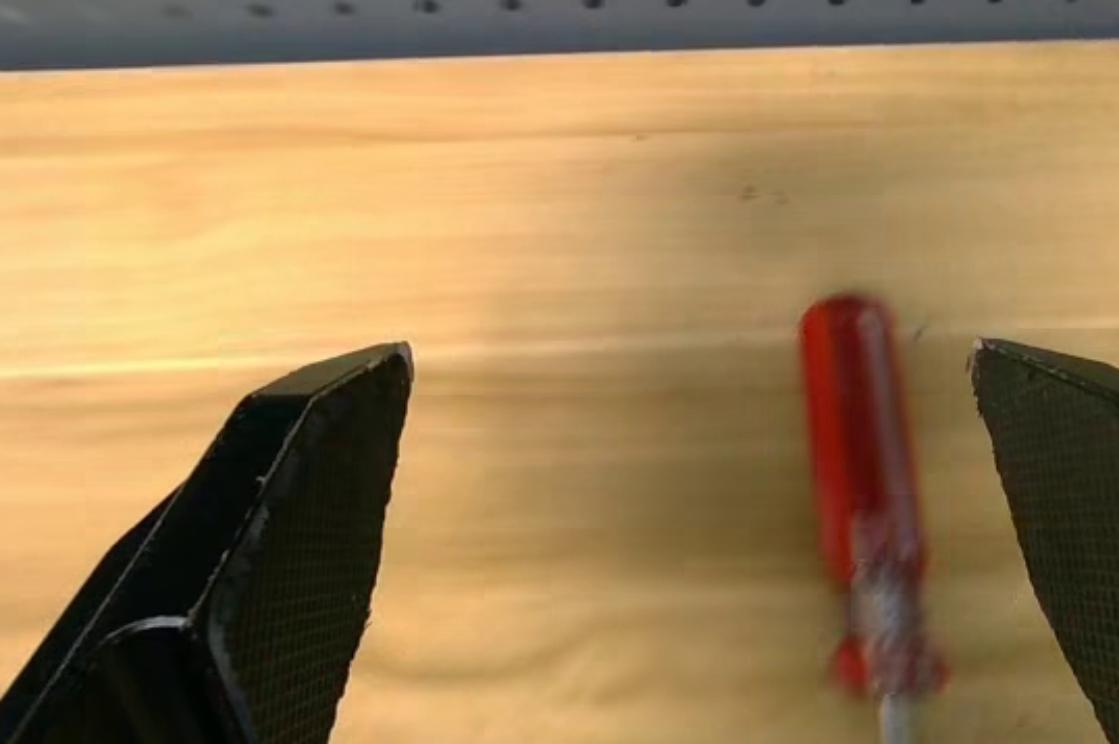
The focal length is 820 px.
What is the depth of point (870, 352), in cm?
20.2
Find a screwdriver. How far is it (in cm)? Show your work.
Pixel: (874, 549)
Opposite edges: (822, 552), (923, 537)
Size in pixels = √((923 - 822)² + (552 - 537)²) = 102 px
True size ≈ 2.3 cm
Distance from the camera = focal length × true size / size in pixels = 820 × 2.3 / 102 = 18.5 cm
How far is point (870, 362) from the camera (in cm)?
20.1
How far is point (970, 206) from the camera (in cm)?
23.4
